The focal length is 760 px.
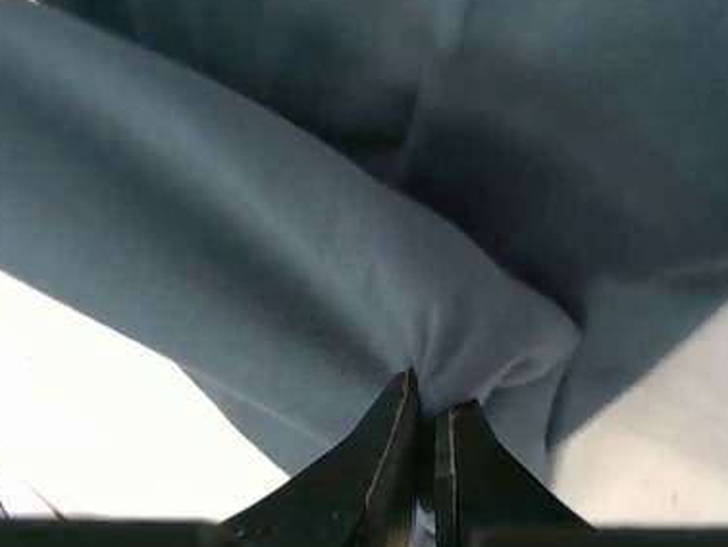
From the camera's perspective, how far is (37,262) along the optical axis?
19.6 centimetres

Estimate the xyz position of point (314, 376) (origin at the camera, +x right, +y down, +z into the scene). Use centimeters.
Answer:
(-1.0, 2.1, 15.7)

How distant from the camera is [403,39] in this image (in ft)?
0.613

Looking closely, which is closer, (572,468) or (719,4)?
(719,4)

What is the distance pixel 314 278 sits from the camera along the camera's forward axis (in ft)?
0.506

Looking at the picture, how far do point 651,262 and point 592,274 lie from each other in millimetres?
15

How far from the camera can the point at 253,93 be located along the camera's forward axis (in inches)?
9.04

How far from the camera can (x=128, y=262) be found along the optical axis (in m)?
0.180

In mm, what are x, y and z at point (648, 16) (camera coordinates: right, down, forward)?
(54, -49, 139)

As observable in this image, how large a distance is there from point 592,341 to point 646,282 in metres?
0.022

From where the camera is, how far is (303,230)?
0.152 meters

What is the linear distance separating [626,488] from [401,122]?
11.8cm

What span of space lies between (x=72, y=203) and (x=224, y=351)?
0.174 feet

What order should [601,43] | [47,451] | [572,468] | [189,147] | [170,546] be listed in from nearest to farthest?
[170,546]
[601,43]
[189,147]
[572,468]
[47,451]

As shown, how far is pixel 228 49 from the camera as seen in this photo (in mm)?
232

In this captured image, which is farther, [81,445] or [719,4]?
[81,445]

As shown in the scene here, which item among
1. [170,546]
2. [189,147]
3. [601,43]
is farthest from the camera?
[189,147]

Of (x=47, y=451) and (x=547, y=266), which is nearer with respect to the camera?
(x=547, y=266)

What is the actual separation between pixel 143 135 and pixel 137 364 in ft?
0.879

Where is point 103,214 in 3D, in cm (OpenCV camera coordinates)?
(-6.0, -1.3, 18.4)

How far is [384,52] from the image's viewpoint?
0.634ft

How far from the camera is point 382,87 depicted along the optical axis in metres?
0.198

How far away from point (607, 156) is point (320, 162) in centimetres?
6.0
